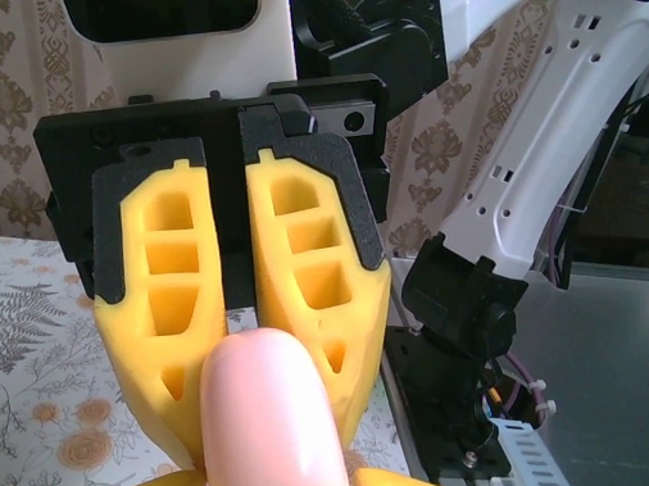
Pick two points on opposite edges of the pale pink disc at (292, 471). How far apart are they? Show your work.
True span ≈ 2.0 cm
Edge pixels: (207, 485), (345, 463)
Span in pixels = √((345 − 207)² + (485 − 463)²) = 140 px
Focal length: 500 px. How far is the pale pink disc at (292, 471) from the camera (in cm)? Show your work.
Distance from the camera = focal length × true span ÷ span in pixels = 500 × 2.0 ÷ 140 = 7.1 cm
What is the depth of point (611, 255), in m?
1.02
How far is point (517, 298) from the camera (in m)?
0.39
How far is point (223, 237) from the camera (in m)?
0.15
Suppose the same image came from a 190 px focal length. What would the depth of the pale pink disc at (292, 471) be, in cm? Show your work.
Distance from the camera = focal length × true span ÷ span in pixels = 190 × 2.0 ÷ 140 = 2.7 cm
